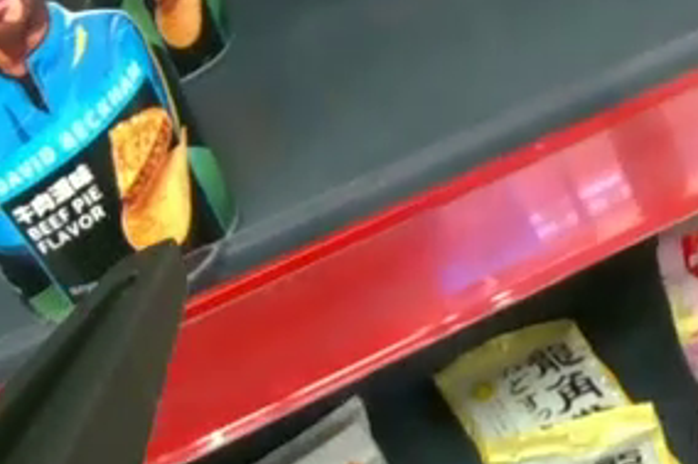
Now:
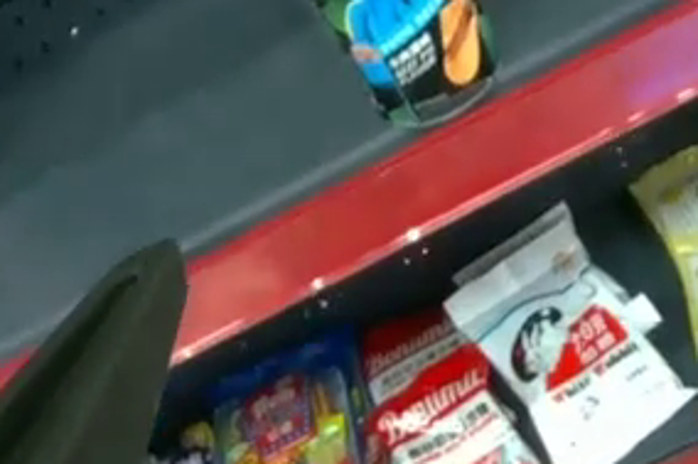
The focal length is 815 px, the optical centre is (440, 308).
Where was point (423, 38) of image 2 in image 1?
[78, 174]
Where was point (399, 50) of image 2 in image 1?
[31, 192]
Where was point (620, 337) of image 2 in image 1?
out of view
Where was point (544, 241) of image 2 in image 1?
[332, 448]
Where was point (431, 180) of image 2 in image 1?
hidden
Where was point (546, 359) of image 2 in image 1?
out of view
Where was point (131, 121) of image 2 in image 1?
out of view
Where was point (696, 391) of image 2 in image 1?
out of view
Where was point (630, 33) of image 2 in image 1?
[439, 190]
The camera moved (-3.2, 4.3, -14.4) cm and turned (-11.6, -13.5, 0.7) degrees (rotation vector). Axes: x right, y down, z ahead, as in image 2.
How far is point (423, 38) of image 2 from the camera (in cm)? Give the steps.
Same point in image 1: (78, 174)
Lens distortion: small
Without the rotation = (78, 174) rotated by (11.6, 13.5, -0.7) degrees = (275, 16)
Shift in x = 275 - 423 = -148 px
Pixels from centre = 275 - 440 = -165 px
Depth = (focal length · move right - pixels from centre · move ahead) / shift = (815 · (-3.2) - (-165) · (-14.4)) / (-148) = (-2608 - 2376) / (-148) = -4984 / (-148) = 33.7 cm
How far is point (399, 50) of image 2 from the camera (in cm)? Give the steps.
Same point in image 1: (31, 192)
Lens distortion: small
Without the rotation = (31, 192) rotated by (11.6, 13.5, -0.7) degrees = (235, 37)
Shift in x = 235 - 399 = -164 px
Pixels from centre = 235 - 440 = -205 px
Depth = (focal length · move right - pixels from centre · move ahead) / shift = (815 · (-3.2) - (-205) · (-14.4)) / (-164) = (-2608 - 2952) / (-164) = -5560 / (-164) = 33.9 cm
